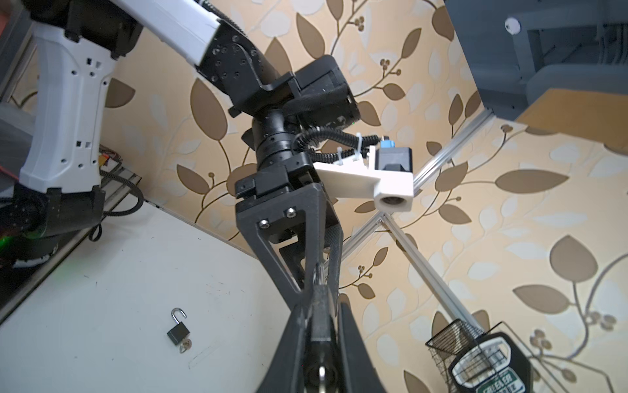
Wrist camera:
Which of the two, the point at <216, 21> or the open black padlock at pixel <177, 331>, is further from the camera?
A) the point at <216, 21>
B) the open black padlock at pixel <177, 331>
B)
What distance separates the point at <389, 283> from the camera?
A) 1224 millimetres
B) 2000 millimetres
C) 749 millimetres
D) 458 millimetres
C)
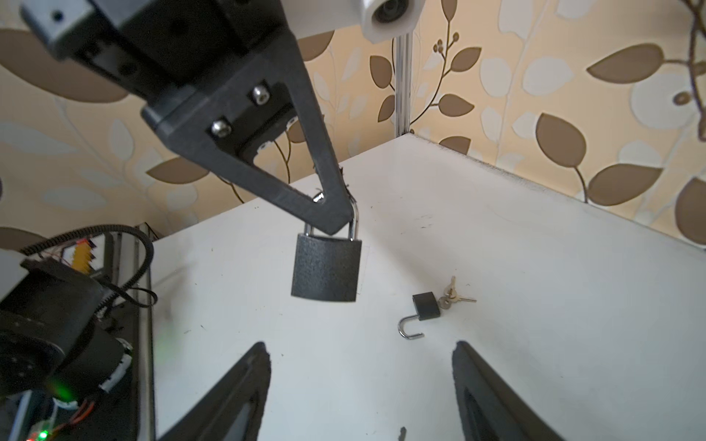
Which of the two, the point at <555, 156> or the dark padlock at pixel <325, 271>, is further from the camera?
A) the dark padlock at pixel <325, 271>
B) the point at <555, 156>
B)
What distance separates the point at <305, 276> from the camera?
A) 118 millimetres
B) 65 millimetres
A)
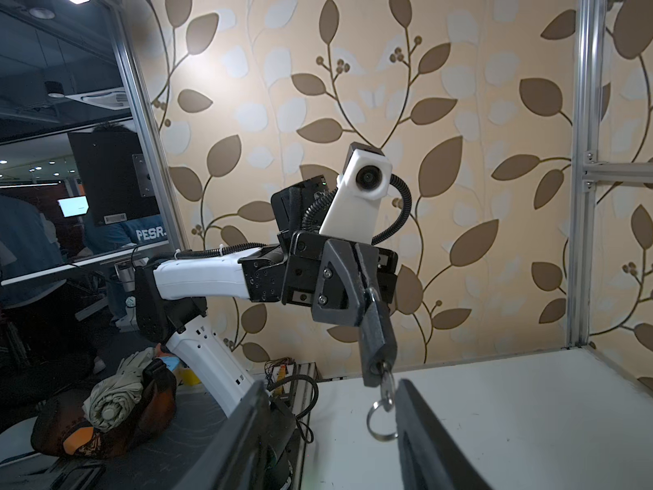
Which of the two, the padlock at pixel <376, 339> or the point at <317, 227>, is further from the camera?
A) the point at <317, 227>
B) the padlock at pixel <376, 339>
A)
What distance separates the point at <492, 431> from the camera?
A) 289 millimetres
B) 537 millimetres
B)
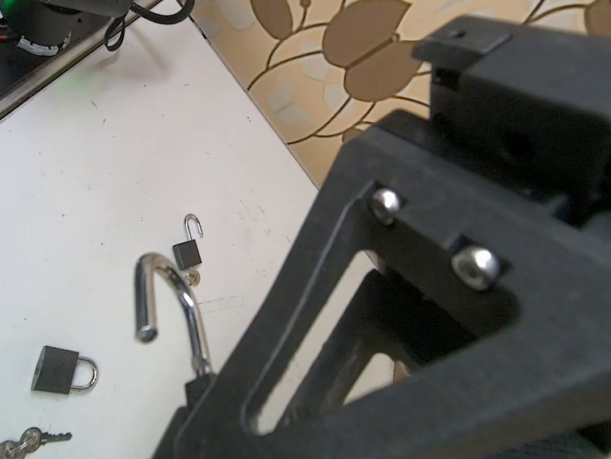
Which of the two, the point at <241, 16> or the shackle at pixel <143, 304>, is further from the camera?
A) the shackle at pixel <143, 304>
B) the point at <241, 16>
B)
What distance separates the point at <252, 17> from the camera?
A) 943 millimetres
B) 603 millimetres
B)
